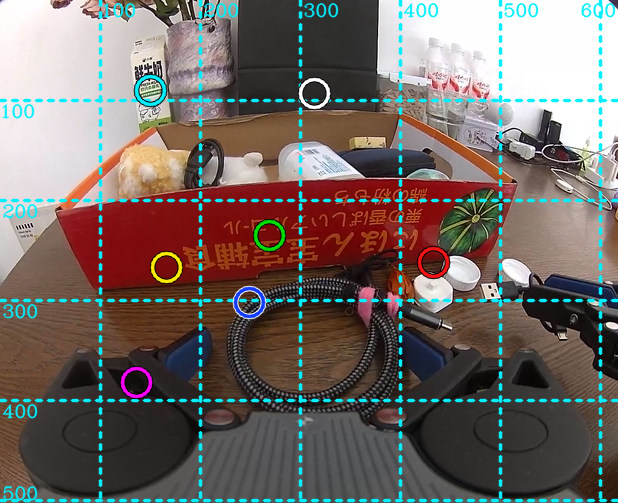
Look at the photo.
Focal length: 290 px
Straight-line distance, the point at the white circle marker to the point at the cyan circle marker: 334 mm.
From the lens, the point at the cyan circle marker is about 465 mm away.
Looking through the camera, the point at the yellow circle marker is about 178 mm away.
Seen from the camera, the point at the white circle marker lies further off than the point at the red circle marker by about 277 mm.
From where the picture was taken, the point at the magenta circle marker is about 79 mm away.
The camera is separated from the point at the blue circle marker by 162 mm.
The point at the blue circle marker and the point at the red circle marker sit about 142 mm from each other.
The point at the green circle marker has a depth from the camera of 175 mm.
